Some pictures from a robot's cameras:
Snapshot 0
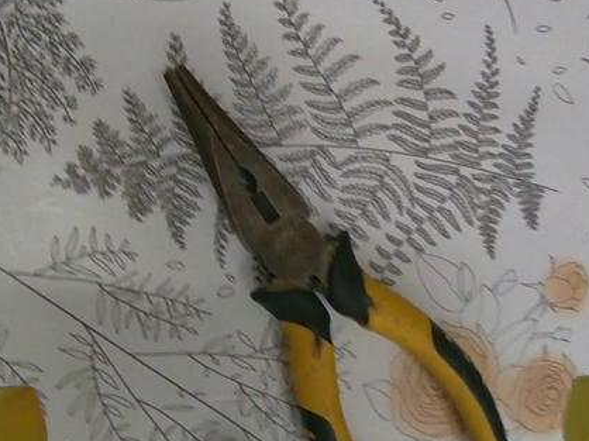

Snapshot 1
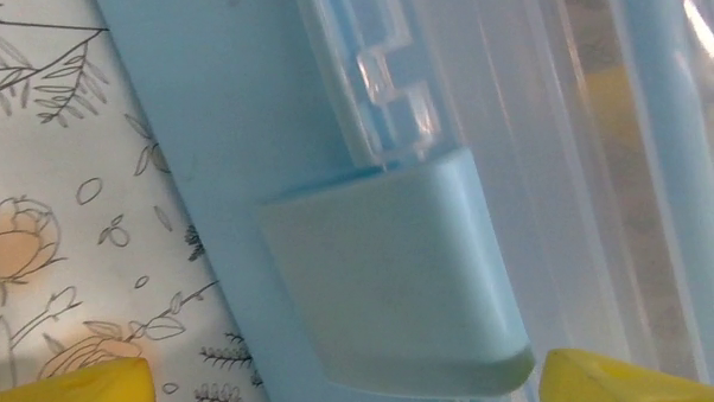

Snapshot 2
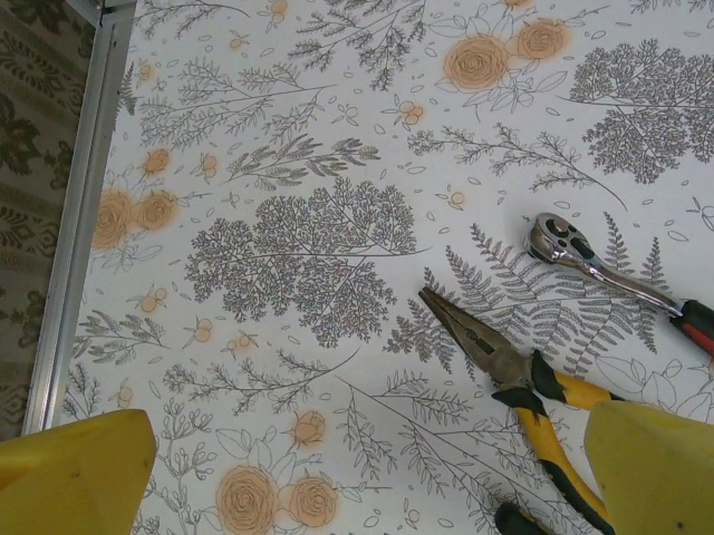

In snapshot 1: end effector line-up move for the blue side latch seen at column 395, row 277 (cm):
right 1.0; up 1.5
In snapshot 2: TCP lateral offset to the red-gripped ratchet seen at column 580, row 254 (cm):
right 11.2
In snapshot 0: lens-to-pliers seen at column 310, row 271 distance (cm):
15.8
